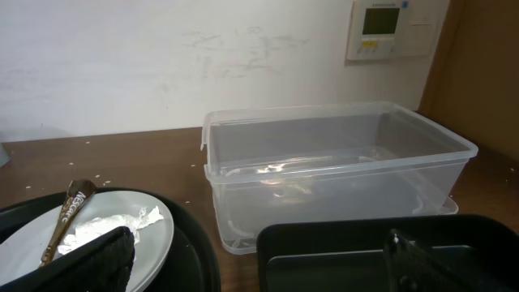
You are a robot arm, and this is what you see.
As a diptych made by cutting this image in two, which panel shows the part of the plate at (22, 248), left or right?
left

If you had to point to where the plate at (22, 248) isn't, would you point left or right of centre?
right

